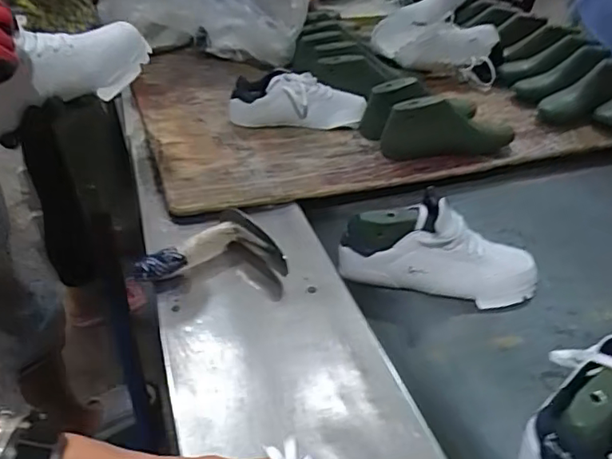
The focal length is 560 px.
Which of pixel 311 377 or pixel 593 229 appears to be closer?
pixel 311 377

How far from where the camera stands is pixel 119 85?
2.231 ft

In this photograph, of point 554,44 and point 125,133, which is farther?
point 554,44

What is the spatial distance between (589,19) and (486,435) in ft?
5.356

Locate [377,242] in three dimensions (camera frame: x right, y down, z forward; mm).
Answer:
(97, 18, 754)

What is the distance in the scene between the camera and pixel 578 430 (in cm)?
50.7

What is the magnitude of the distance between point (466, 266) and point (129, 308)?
1101 mm

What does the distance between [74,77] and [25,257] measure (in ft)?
1.266

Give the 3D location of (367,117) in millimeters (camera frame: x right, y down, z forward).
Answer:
(116, -208, 1038)

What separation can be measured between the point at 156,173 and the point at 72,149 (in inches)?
14.56

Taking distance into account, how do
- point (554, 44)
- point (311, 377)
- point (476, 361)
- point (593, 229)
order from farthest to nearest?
1. point (554, 44)
2. point (593, 229)
3. point (476, 361)
4. point (311, 377)

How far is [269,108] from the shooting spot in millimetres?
1046

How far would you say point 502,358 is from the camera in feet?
2.238

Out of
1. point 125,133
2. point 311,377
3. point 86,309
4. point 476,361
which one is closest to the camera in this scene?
point 311,377

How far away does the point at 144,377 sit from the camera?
1579mm

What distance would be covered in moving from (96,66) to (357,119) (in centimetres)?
53.9

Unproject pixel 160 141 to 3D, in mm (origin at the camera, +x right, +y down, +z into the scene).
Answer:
(-267, -160, 1017)

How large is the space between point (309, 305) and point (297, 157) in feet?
1.192

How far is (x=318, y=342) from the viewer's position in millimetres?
647

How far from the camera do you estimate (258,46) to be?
1287mm

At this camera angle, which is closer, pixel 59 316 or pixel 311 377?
pixel 311 377

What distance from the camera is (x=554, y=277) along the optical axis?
2.676ft

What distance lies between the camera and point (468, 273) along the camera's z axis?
29.50 inches
